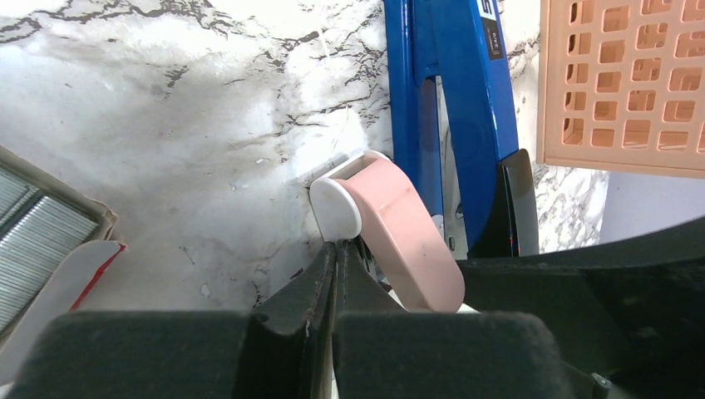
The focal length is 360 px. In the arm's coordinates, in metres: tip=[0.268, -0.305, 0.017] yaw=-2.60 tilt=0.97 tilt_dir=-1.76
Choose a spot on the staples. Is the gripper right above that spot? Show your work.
Staples: at (32, 241)
Where the gripper would land: (338, 249)
Gap right in the picture ≈ -0.092 m
Gap up in the picture ≈ 0.024 m
Picture right, in the arm's axes = (cos(yaw), sin(yaw)) = (cos(-2.60), sin(-2.60)) = (-0.857, -0.516)
Picture up, in the arm's axes = (-sin(yaw), cos(yaw)) = (0.516, -0.857)
Move = gap right × picture right + gap up × picture up = -0.092 × (-0.857, -0.516) + 0.024 × (0.516, -0.857) = (0.091, 0.027) m
Goal = tip + move = (0.268, -0.305) + (0.091, 0.027) = (0.359, -0.278) m
Distance to move = √(0.091² + 0.027²) = 0.095 m
Lined up (within 0.02 m)? 0.095 ≥ 0.02, so no
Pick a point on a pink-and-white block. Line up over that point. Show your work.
Pink-and-white block: at (391, 232)
Where the gripper would land: (338, 249)
Gap right in the picture ≈ -0.002 m
Gap up in the picture ≈ 0.014 m
Picture right, in the arm's axes = (cos(yaw), sin(yaw)) = (cos(-2.60), sin(-2.60)) = (-0.857, -0.516)
Picture up, in the arm's axes = (-sin(yaw), cos(yaw)) = (0.516, -0.857)
Move = gap right × picture right + gap up × picture up = -0.002 × (-0.857, -0.516) + 0.014 × (0.516, -0.857) = (0.009, -0.011) m
Goal = tip + move = (0.268, -0.305) + (0.009, -0.011) = (0.277, -0.316) m
Distance to move = √(0.009² + (-0.011)²) = 0.014 m
Lined up before moving (within 0.02 m)? 0.014 < 0.02, so yes
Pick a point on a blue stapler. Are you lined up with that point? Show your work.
Blue stapler: at (453, 108)
Where the gripper would land: (338, 249)
Gap right in the picture ≈ 0.043 m
Gap up in the picture ≈ 0.057 m
Picture right, in the arm's axes = (cos(yaw), sin(yaw)) = (cos(-2.60), sin(-2.60)) = (-0.857, -0.516)
Picture up, in the arm's axes = (-sin(yaw), cos(yaw)) = (0.516, -0.857)
Move = gap right × picture right + gap up × picture up = 0.043 × (-0.857, -0.516) + 0.057 × (0.516, -0.857) = (-0.007, -0.071) m
Goal = tip + move = (0.268, -0.305) + (-0.007, -0.071) = (0.261, -0.376) m
Distance to move = √((-0.007)² + (-0.071)²) = 0.071 m
Lined up (within 0.02 m)? 0.071 ≥ 0.02, so no
